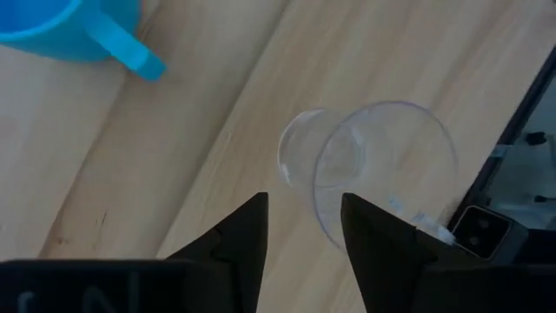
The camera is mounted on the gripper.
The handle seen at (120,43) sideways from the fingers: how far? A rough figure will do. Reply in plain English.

Probably 9 cm to the left.

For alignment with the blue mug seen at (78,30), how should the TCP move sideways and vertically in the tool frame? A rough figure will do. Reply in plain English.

Go 10 cm to the left and 7 cm up.

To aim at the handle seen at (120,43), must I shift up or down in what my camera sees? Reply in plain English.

In the picture, up.

